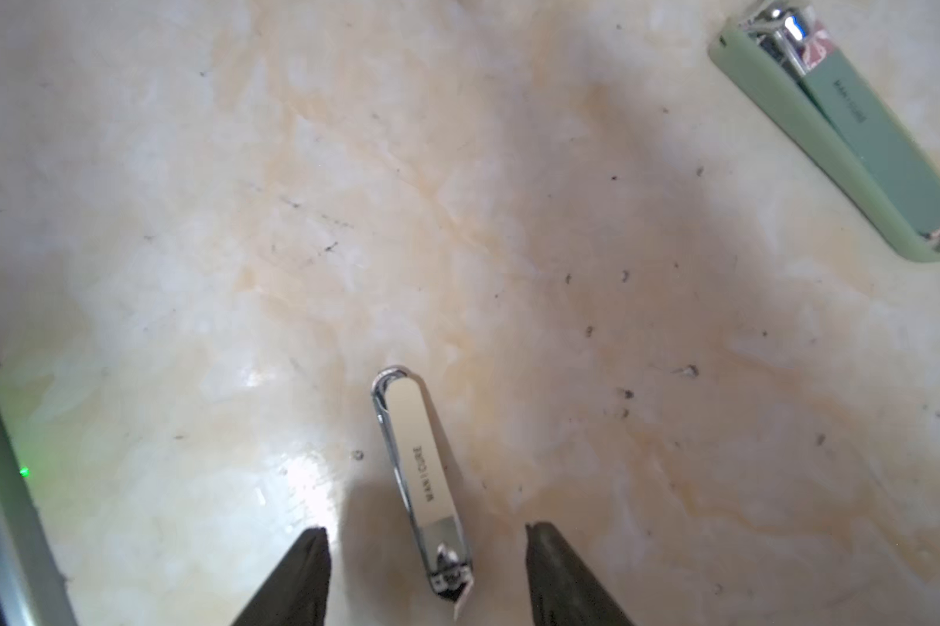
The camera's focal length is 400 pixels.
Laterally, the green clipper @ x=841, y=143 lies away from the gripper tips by 12.1 cm to the right.
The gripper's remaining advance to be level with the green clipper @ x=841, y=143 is 6.3 cm.
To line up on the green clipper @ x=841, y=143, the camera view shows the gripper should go up.
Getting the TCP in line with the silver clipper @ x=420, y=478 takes 0.0 cm to the left and 0.6 cm up.
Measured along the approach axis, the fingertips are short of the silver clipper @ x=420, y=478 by 2.0 cm.
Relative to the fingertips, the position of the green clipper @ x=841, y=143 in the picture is higher.
